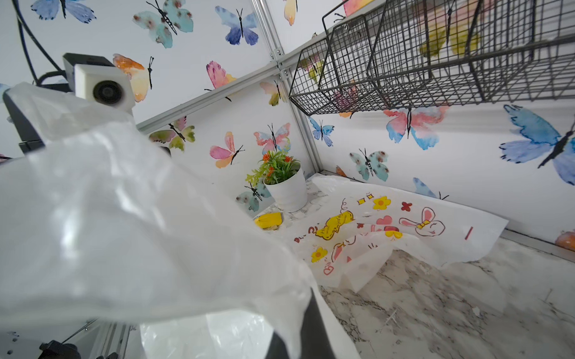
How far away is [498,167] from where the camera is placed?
35.3cm

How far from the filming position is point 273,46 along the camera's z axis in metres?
0.693

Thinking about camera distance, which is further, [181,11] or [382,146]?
[181,11]

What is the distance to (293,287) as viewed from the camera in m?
0.084

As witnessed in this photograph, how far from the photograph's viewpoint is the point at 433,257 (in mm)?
329

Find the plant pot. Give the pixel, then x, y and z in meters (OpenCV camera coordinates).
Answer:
(288, 193), at (0.004, 0.039, 0.631)

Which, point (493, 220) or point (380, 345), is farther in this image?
point (493, 220)

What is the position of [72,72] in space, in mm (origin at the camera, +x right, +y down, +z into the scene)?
(-153, -71, 155)

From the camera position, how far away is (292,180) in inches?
24.29

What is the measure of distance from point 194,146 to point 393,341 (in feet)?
2.212

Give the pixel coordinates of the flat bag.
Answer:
(423, 241)

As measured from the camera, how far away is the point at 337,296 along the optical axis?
0.392 metres

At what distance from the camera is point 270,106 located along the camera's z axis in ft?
2.497

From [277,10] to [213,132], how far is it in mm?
394

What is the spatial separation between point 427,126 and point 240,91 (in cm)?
55.3

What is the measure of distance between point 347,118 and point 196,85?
1.529 ft

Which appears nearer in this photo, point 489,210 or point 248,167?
point 489,210

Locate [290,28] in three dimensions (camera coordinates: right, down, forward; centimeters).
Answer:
(0.9, -41.0, 61.8)

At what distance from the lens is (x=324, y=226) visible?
46.5 centimetres
